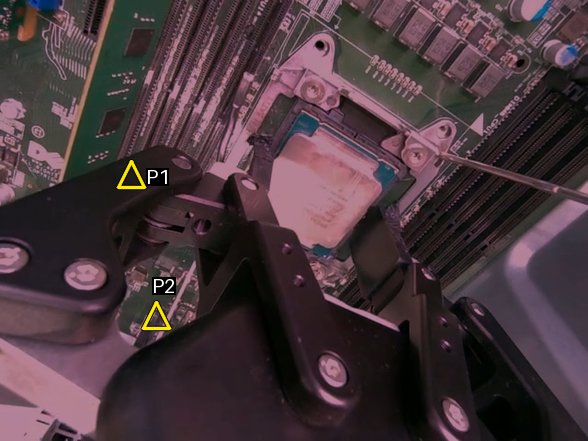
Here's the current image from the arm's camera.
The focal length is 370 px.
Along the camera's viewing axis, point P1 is 0.089 m out.
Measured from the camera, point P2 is 0.205 m away.
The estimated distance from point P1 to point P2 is 0.138 m.
